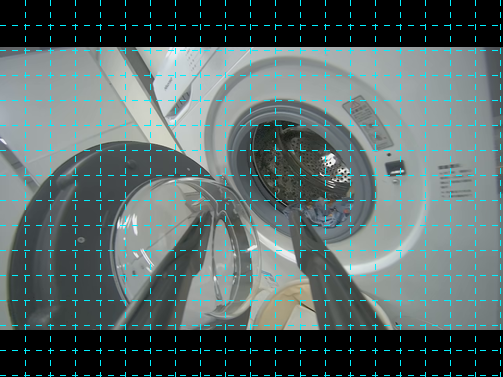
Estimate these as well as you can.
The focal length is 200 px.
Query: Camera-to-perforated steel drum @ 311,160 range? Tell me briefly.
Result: Roughly 28.2 inches.
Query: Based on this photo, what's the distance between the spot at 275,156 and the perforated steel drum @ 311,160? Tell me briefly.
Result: Best guess: 6.3 inches.
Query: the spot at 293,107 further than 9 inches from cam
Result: yes
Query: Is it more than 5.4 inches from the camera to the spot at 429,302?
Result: yes
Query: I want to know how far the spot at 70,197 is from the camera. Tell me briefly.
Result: Roughly 8.7 inches.
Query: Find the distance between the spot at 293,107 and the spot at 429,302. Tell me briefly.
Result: ~16.8 inches
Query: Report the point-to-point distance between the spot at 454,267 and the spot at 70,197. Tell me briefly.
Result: Close to 21.1 inches.
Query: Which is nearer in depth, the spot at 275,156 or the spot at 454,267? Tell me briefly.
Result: The spot at 454,267 is in front.
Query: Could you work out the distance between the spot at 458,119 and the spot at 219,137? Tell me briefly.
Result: About 16.6 inches, straight-line.
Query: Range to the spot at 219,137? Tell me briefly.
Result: Approximately 19.2 inches.
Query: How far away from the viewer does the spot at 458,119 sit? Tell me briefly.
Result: Close to 7.9 inches.
